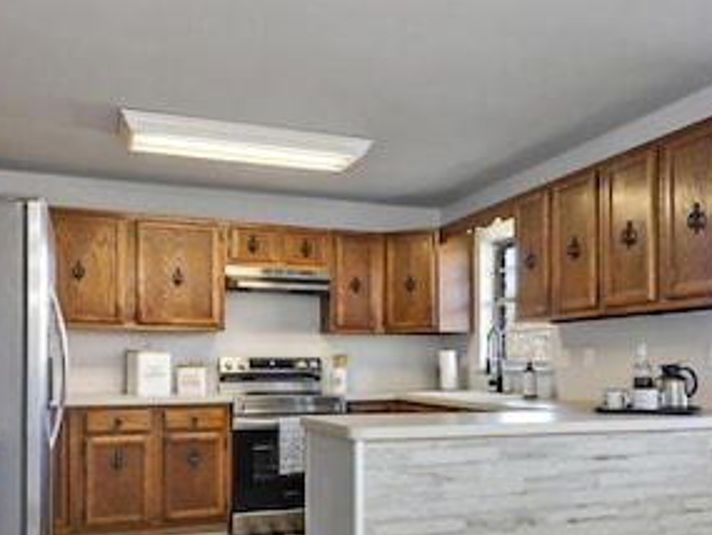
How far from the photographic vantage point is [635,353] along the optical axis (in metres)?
4.00

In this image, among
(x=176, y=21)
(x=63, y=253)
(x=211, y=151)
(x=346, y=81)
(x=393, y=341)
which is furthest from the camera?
(x=393, y=341)

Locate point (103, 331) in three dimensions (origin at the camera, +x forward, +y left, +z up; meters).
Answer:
(5.50, 1.76, -0.47)

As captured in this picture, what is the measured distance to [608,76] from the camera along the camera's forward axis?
3513 mm

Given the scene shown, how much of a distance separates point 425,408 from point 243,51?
263 centimetres

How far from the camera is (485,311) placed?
18.8 ft

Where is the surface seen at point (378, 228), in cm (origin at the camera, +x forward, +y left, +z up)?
(619, -19, 28)

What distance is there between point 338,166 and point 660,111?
1803 mm

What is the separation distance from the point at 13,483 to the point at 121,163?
270 cm

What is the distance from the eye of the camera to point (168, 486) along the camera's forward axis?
4898 mm

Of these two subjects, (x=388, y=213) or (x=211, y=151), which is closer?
(x=211, y=151)

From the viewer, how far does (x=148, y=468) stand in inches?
192

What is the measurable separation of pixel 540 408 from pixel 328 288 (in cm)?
237

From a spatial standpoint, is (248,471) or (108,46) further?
(248,471)

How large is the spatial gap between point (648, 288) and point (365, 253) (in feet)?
9.07

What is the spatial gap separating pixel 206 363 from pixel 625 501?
3.63m

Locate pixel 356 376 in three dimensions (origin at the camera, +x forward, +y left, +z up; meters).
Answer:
(6.08, -0.01, -0.88)

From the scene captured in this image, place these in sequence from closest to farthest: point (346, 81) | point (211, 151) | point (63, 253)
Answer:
point (346, 81) < point (211, 151) < point (63, 253)

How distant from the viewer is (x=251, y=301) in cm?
585

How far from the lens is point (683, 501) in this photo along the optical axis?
2791 mm

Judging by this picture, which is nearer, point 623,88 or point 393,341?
point 623,88

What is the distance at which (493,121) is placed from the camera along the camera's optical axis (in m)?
4.17

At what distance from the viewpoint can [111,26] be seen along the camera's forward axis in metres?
3.10
